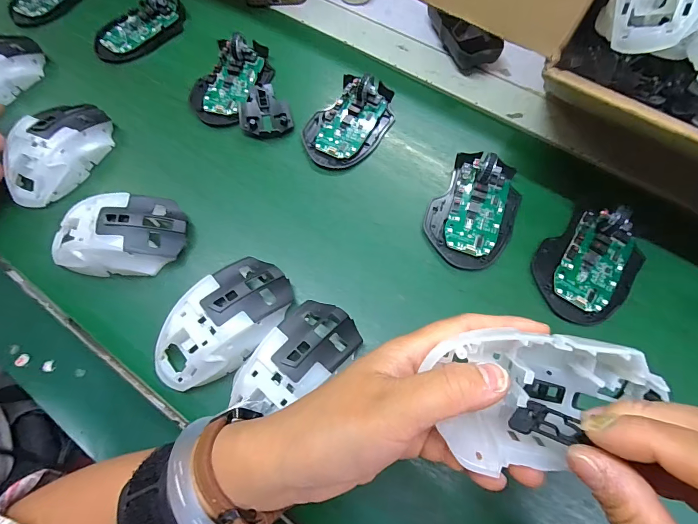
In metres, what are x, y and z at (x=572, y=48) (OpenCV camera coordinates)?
(0.168, -0.161, 0.269)

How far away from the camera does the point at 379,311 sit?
0.953 ft

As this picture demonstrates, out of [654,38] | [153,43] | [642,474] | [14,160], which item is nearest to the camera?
[642,474]

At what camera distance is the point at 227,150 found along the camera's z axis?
357 mm

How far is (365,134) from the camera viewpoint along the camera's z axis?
358 millimetres

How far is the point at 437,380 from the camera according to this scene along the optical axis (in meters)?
0.148

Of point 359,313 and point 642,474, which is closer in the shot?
point 642,474

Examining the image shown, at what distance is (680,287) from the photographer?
0.297 metres

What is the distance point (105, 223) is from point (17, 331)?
0.364ft

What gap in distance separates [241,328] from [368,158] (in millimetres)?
200

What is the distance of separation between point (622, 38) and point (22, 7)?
0.624 meters

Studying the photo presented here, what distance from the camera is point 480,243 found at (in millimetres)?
306

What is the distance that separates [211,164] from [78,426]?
241 millimetres

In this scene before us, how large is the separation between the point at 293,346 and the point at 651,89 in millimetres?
325

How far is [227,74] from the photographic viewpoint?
0.384 metres

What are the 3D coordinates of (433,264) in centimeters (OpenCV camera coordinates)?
(7.3, 0.2, 30.6)

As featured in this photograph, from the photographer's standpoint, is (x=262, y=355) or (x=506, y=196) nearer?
(x=262, y=355)

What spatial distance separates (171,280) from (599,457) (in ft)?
1.010

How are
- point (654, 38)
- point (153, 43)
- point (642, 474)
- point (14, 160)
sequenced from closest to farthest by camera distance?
point (642, 474), point (654, 38), point (14, 160), point (153, 43)

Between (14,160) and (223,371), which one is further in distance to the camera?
(14,160)

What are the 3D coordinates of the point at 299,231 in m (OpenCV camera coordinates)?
(-0.045, -0.028, 0.325)

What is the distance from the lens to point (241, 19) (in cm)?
43.9

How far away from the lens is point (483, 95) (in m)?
0.385
